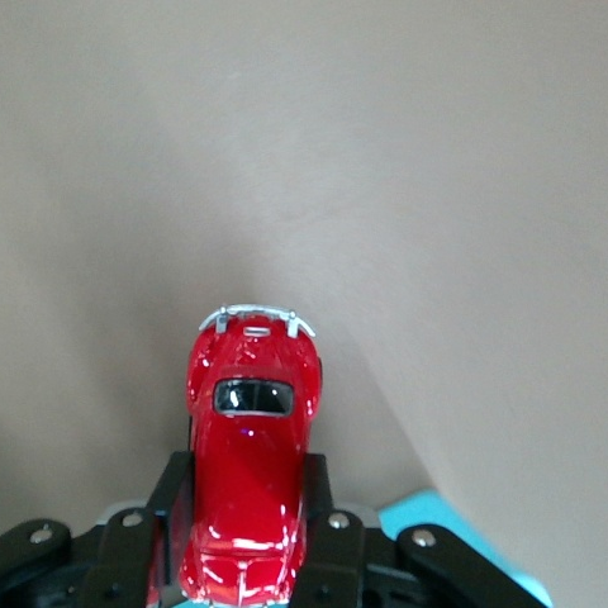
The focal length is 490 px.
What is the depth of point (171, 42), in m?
0.264
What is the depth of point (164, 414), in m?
0.282
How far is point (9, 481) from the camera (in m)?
0.281
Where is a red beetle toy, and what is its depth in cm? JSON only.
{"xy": [256, 366], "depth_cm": 15.9}
